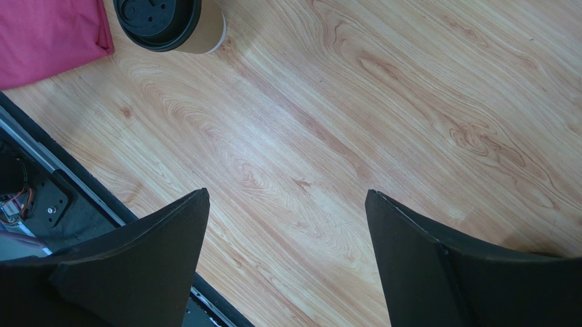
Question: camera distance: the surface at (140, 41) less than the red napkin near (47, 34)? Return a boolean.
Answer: true

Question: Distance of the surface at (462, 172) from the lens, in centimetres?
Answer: 31.9 centimetres

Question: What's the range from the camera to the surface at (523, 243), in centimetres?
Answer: 31.6 centimetres

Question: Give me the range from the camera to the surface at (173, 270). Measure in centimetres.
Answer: 10.5 centimetres

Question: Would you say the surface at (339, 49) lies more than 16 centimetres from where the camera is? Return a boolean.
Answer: true

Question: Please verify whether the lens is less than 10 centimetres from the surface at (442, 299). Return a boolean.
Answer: true

